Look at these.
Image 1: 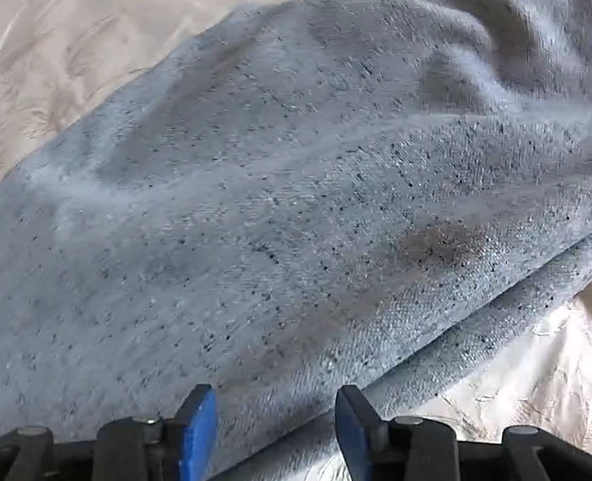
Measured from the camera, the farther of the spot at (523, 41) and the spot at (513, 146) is the spot at (523, 41).
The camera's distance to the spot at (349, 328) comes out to 0.147 metres.
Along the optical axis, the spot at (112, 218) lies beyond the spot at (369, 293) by 0.031 metres.
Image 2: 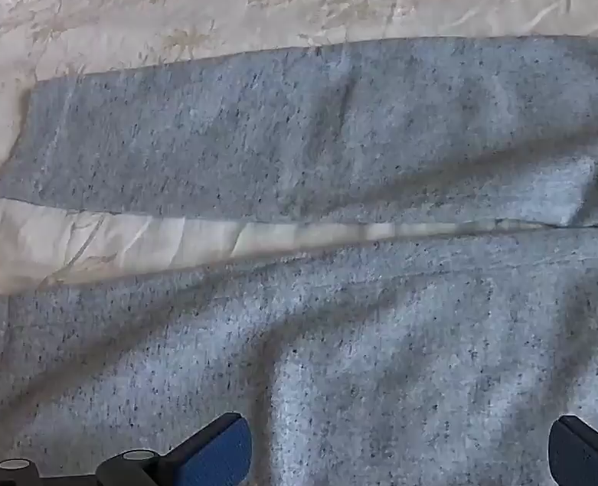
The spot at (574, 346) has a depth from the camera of 0.310 metres.
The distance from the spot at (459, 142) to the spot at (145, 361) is 0.271 metres.
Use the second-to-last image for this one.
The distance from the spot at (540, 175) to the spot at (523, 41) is 0.073 metres.
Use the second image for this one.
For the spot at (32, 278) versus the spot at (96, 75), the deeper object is the spot at (96, 75).
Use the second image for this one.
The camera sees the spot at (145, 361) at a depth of 0.369 metres.
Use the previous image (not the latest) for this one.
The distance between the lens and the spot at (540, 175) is 0.162 metres.
